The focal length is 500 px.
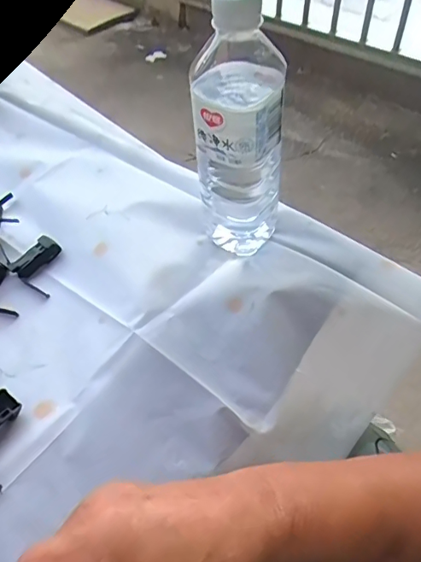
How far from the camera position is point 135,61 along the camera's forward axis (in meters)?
1.941

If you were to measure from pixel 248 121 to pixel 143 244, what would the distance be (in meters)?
0.159

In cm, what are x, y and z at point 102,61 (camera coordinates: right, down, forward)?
(-42.2, -86.2, 195.2)

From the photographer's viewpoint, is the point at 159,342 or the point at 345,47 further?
the point at 345,47

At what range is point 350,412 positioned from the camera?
1.241ft

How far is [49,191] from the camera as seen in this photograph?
51.6cm

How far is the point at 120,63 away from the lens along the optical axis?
6.391 ft

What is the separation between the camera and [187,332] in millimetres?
390

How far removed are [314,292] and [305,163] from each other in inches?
42.80

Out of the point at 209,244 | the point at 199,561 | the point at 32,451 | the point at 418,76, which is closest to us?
the point at 199,561

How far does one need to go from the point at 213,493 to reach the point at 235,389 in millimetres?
137

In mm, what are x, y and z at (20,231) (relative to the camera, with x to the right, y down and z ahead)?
(-188, -49, 487)

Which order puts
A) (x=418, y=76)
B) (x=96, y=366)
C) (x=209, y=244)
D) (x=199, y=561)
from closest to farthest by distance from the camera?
(x=199, y=561) → (x=96, y=366) → (x=209, y=244) → (x=418, y=76)

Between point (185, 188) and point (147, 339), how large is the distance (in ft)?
0.632

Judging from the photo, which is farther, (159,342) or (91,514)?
(159,342)

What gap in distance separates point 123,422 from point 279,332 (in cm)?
13.9

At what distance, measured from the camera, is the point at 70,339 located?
1.306 feet

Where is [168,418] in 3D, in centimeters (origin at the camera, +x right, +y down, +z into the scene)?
(-2.9, 9.6, 34.5)

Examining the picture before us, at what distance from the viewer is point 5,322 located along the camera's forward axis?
16.49 inches

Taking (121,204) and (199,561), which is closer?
(199,561)

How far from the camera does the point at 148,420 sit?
0.343 m

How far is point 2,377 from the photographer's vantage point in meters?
0.384
